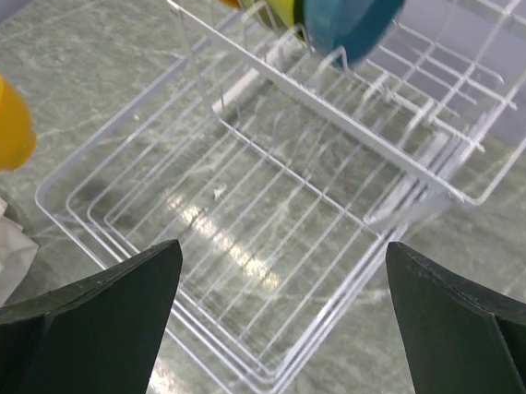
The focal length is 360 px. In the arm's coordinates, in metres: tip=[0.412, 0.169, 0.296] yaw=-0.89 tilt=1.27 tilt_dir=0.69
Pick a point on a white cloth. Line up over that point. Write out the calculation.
White cloth: at (13, 248)
Going straight down, the gripper lands at: (303, 318)
Error right in the picture ≈ -0.353 m
Error up in the picture ≈ 0.079 m
Picture right, in the arm's axes = (cos(yaw), sin(yaw)) = (cos(-0.89), sin(-0.89)) = (0.629, -0.777)
Picture up, in the arm's axes = (-sin(yaw), cos(yaw)) = (0.777, 0.629)
Move = error right * picture right + error up * picture up = -0.353 * (0.629, -0.777) + 0.079 * (0.777, 0.629) = (-0.161, 0.324) m
New position = tip + move = (0.412, 0.169) + (-0.161, 0.324) = (0.251, 0.493) m
Length of the move = sqrt((-0.161)^2 + 0.324^2) = 0.362 m
Lined up to begin with (within 0.02 m)? 0.362 >= 0.02, so no
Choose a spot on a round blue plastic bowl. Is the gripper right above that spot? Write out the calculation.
Round blue plastic bowl: at (349, 17)
Going straight down, the gripper lands at: (303, 318)
Error right in the picture ≈ 0.043 m
Error up in the picture ≈ 0.192 m
Picture right, in the arm's axes = (cos(yaw), sin(yaw)) = (cos(-0.89), sin(-0.89)) = (0.629, -0.777)
Picture up, in the arm's axes = (-sin(yaw), cos(yaw)) = (0.777, 0.629)
Move = error right * picture right + error up * picture up = 0.043 * (0.629, -0.777) + 0.192 * (0.777, 0.629) = (0.176, 0.087) m
New position = tip + move = (0.412, 0.169) + (0.176, 0.087) = (0.588, 0.256) m
Length of the move = sqrt(0.176^2 + 0.087^2) = 0.196 m
Lined up (within 0.02 m)? 0.196 >= 0.02, so no
